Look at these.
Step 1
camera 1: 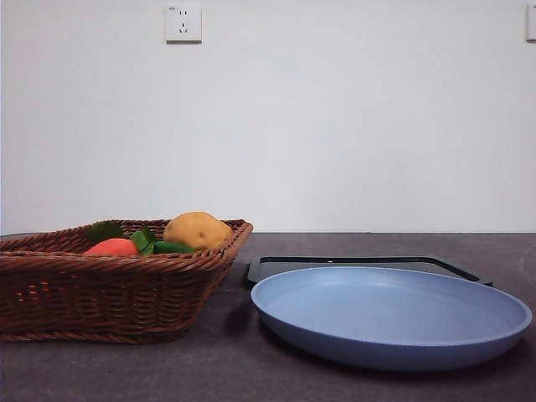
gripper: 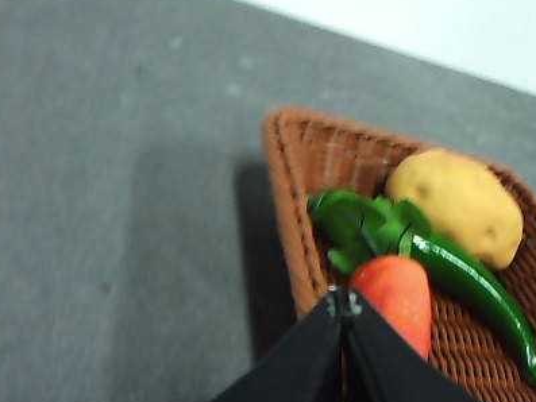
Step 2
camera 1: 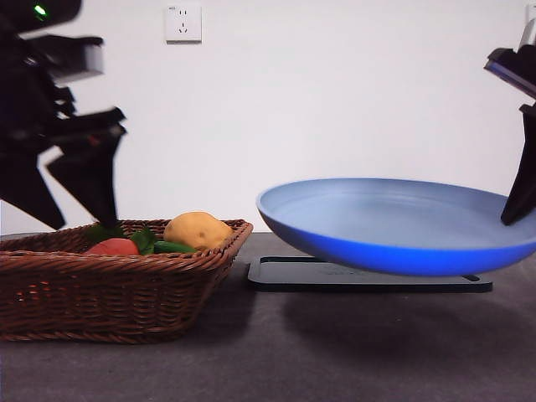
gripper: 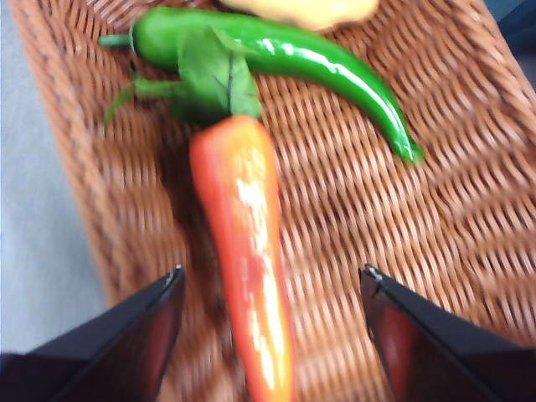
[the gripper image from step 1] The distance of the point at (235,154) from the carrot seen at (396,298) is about 19.8 cm.
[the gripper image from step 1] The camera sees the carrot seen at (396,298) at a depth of 27.4 cm.
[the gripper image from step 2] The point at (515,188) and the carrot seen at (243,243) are 13.0 cm apart.
